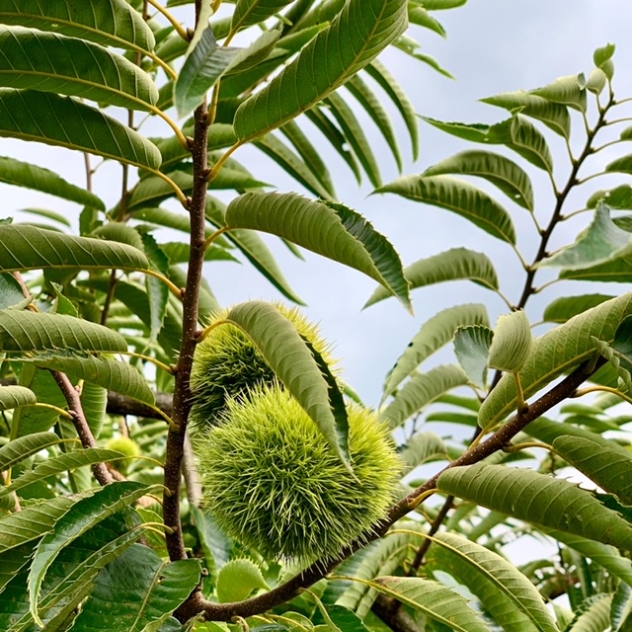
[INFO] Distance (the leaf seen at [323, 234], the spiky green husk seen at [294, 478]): 13.4 cm
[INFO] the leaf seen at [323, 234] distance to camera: 43.6 cm
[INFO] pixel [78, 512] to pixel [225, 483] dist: 9.1 cm
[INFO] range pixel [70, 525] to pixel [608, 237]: 22.7 cm
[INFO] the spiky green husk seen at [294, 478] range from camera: 52.4 cm
